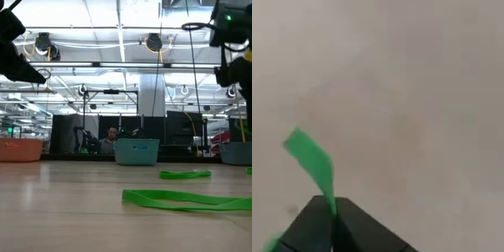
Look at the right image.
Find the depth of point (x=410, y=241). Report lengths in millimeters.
about 193 millimeters
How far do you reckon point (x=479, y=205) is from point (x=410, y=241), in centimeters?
about 3.9 centimeters
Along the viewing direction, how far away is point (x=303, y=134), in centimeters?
about 17.9 centimeters
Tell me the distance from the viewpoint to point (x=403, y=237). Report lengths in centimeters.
about 19.2 centimeters
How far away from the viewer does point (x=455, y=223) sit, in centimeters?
about 19.7 centimeters
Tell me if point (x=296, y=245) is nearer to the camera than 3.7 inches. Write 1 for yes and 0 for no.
1
